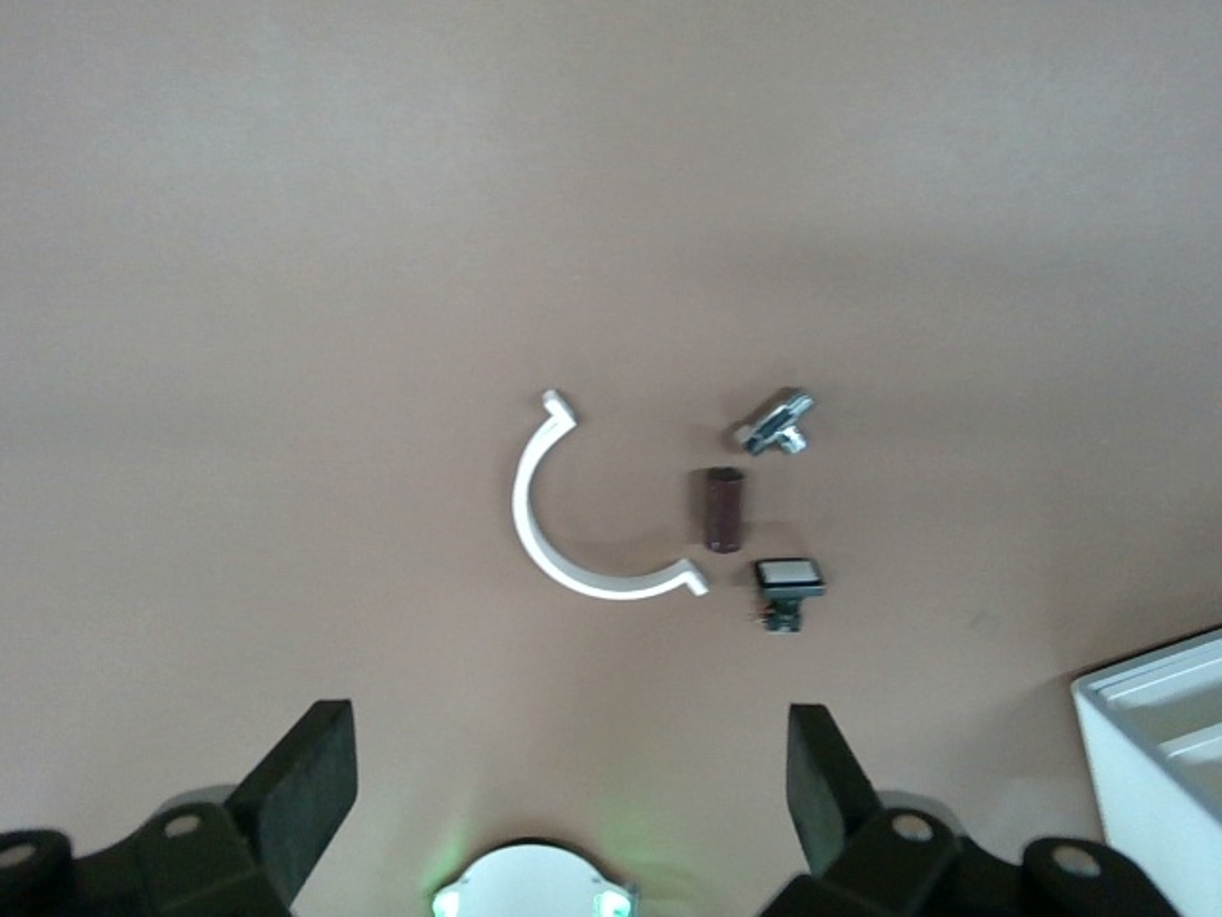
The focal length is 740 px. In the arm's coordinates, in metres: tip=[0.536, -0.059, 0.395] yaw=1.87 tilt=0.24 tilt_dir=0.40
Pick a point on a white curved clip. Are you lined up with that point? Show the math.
White curved clip: at (583, 581)
Going straight down, the gripper lands at: (588, 377)
Error right in the image: about -0.009 m
Error up in the image: about -0.162 m
Image right, in the arm's axes = (cos(yaw), sin(yaw)) = (cos(1.87), sin(1.87)) = (-0.295, 0.956)
Image up, in the arm's axes = (-sin(yaw), cos(yaw)) = (-0.956, -0.295)
Move = error right * image right + error up * image up = -0.009 * (-0.295, 0.956) + (-0.162) * (-0.956, -0.295) = (0.158, 0.039) m
Target = tip + move = (0.536, -0.059) + (0.158, 0.039) = (0.694, -0.020) m
Length of the move = sqrt(0.158^2 + 0.039^2) = 0.163 m
Lined up (within 0.02 m)? 0.163 >= 0.02, so no
